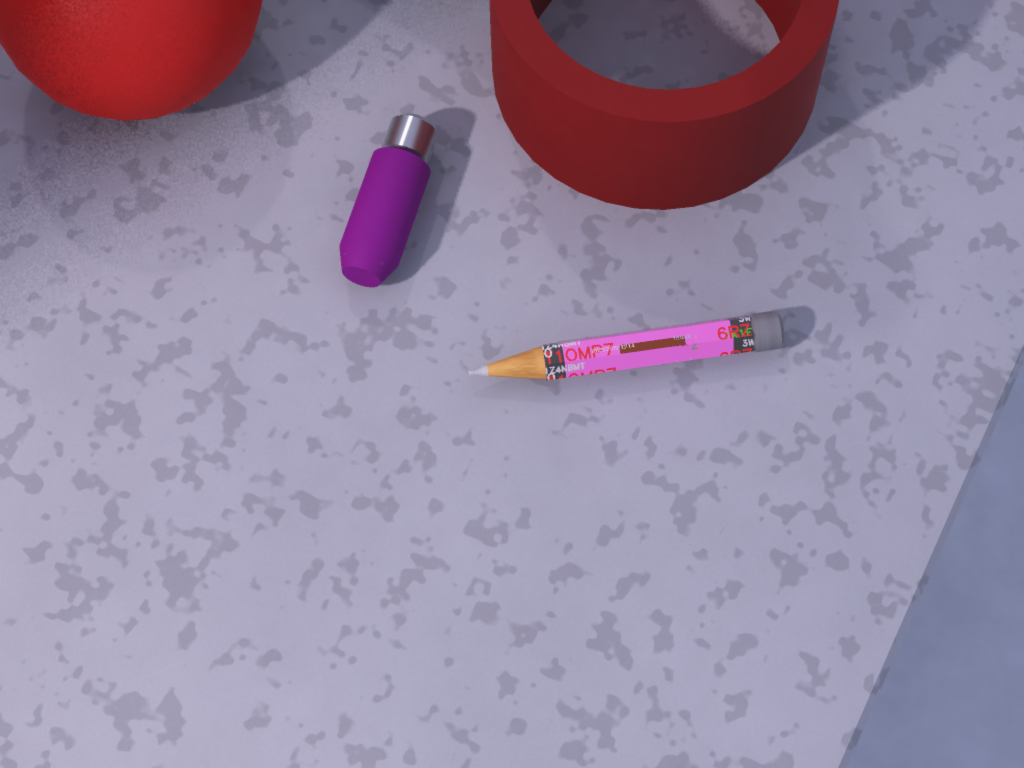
width across the plug (centimetres):
1.7
the plug depth (from camera) (centimetres):
54.0
the plug length estimate (centimetres):
5.2
measured depth of the pencil (centimetres):
52.9
